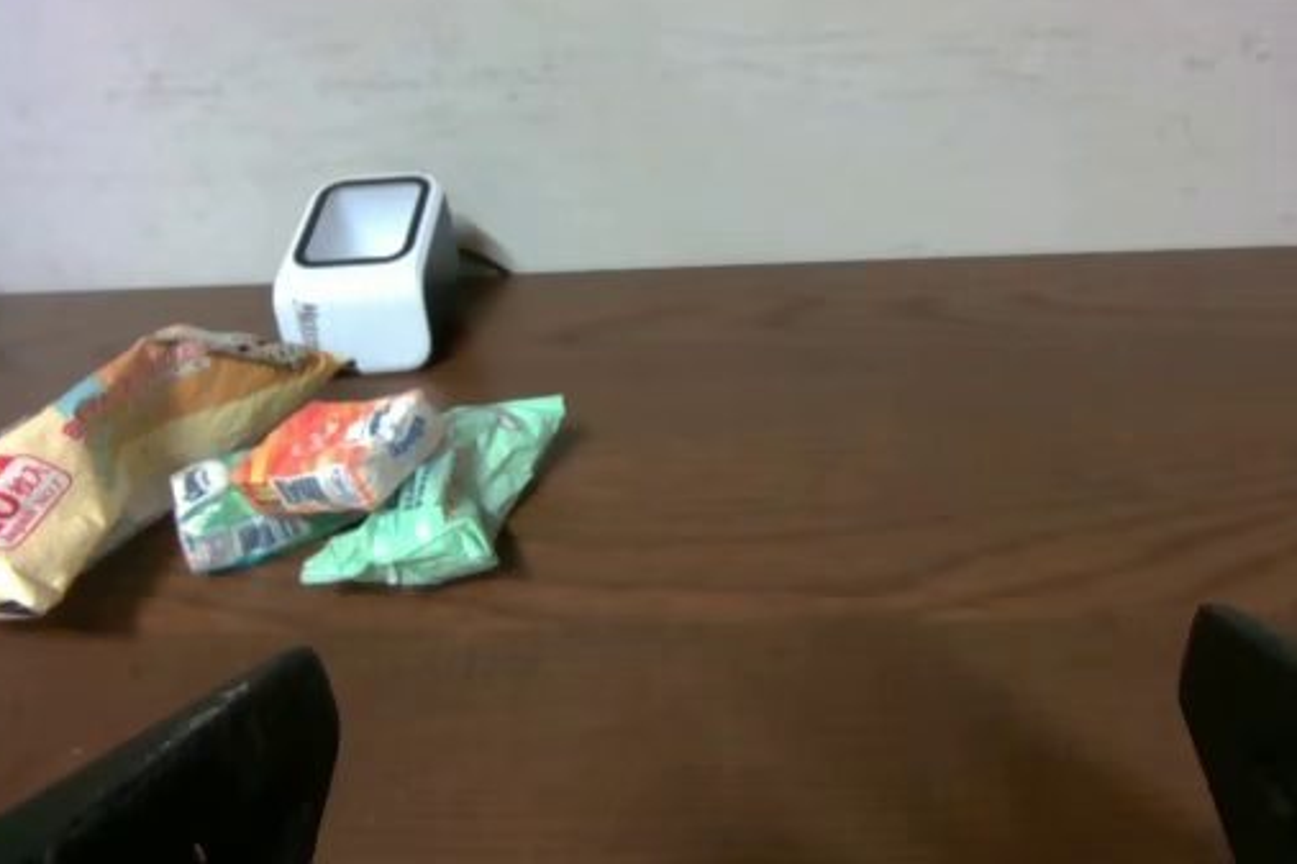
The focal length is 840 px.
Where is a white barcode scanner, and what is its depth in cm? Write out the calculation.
Pixel: (365, 298)
Endpoints: (278, 273), (457, 273)
Size in pixels = 457 - 278 = 179 px
Actual size ≈ 10.3 cm
Depth = focal length × actual size / size in pixels = 840 × 10.3 / 179 = 48.3 cm
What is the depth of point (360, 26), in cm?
53.1
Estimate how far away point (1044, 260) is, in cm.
58.8
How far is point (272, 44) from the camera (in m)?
0.537
